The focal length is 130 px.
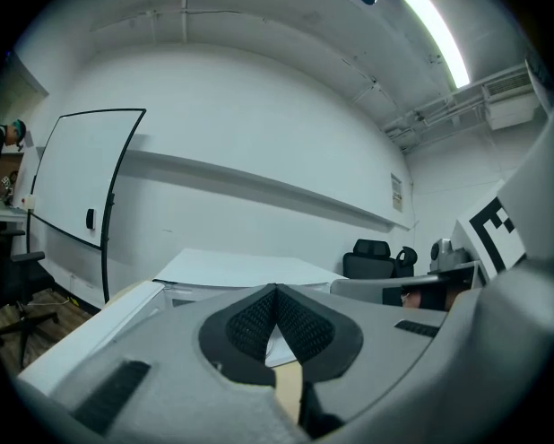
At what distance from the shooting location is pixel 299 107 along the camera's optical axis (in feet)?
3.43

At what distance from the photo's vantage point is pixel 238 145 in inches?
32.96

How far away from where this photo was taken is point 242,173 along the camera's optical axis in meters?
0.88

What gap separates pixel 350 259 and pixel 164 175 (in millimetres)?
1661

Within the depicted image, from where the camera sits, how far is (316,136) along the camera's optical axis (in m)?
1.09

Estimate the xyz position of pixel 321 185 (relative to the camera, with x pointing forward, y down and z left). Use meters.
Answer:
(1.077, -0.306, -0.371)

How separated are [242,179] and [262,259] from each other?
719 millimetres

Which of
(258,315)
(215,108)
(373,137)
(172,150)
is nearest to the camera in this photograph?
(258,315)

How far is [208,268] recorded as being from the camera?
0.26 m

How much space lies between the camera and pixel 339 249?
1278 mm

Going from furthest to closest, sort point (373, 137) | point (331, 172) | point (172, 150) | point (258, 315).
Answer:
point (373, 137)
point (331, 172)
point (172, 150)
point (258, 315)

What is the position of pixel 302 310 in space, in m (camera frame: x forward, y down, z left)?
(0.075, 0.055, -0.016)

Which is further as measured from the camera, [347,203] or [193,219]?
[347,203]

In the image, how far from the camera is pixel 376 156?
1483 mm

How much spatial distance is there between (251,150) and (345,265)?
124.0cm

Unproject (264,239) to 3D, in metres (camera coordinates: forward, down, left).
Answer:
(1.018, 0.130, 0.092)

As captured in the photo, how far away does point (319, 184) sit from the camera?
1069 millimetres

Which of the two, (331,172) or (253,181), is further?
(331,172)

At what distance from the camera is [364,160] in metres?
1.35

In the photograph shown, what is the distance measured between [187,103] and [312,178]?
114.7 cm

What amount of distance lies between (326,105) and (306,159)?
0.88 meters

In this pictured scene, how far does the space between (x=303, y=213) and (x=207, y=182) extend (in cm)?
80.2
